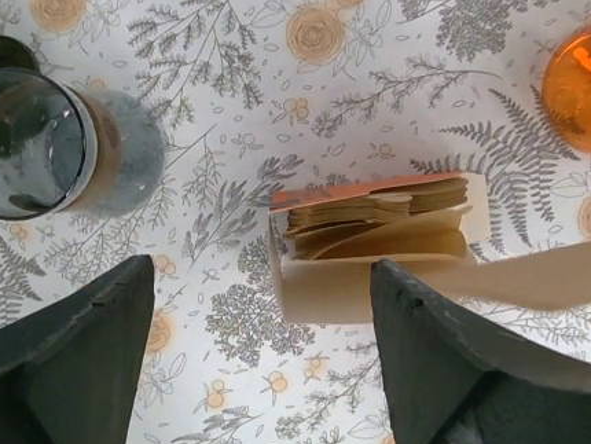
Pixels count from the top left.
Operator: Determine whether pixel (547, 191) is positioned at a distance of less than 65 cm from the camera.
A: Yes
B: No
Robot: A
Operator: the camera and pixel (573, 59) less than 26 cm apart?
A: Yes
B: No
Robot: B
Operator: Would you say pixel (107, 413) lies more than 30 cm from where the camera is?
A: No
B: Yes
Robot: A
